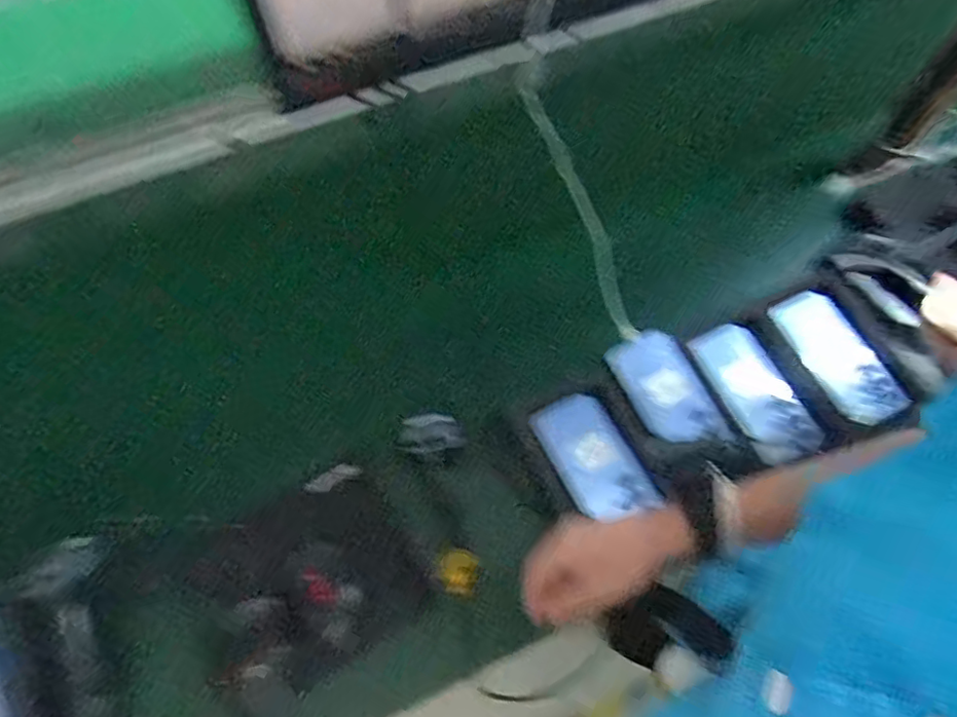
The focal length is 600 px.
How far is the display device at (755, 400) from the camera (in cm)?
73.9
